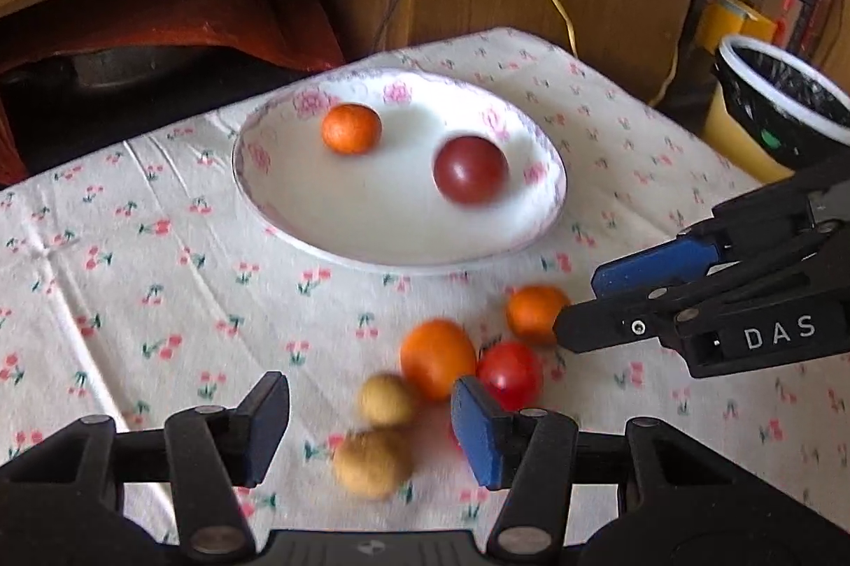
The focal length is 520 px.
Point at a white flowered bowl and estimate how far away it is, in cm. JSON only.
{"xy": [535, 227], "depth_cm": 24.3}
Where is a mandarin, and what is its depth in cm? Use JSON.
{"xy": [536, 312], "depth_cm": 22.0}
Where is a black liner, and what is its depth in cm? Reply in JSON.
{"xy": [765, 125], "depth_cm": 48.7}
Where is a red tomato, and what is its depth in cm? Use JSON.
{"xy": [511, 375], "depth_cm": 19.8}
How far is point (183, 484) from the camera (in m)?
0.072
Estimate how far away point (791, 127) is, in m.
0.455
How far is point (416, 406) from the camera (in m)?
0.191
